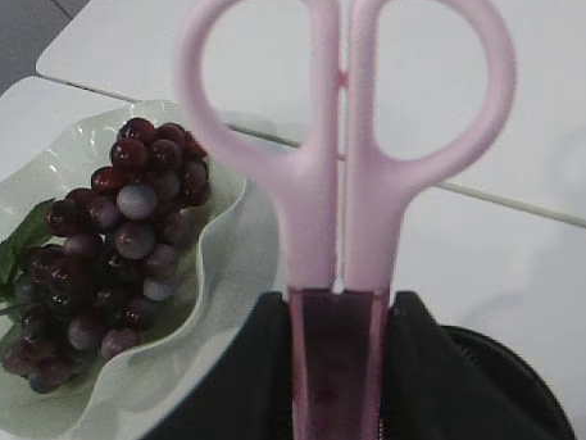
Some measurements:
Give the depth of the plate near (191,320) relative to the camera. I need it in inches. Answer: Depth: 12.2 in.
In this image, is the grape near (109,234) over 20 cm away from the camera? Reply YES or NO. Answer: YES.
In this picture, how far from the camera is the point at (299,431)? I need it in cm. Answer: It's about 11.7 cm away.
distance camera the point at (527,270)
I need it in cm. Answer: It's about 28.9 cm away.
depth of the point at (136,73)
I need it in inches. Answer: 22.6 in, roughly.
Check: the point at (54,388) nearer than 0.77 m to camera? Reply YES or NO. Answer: YES.
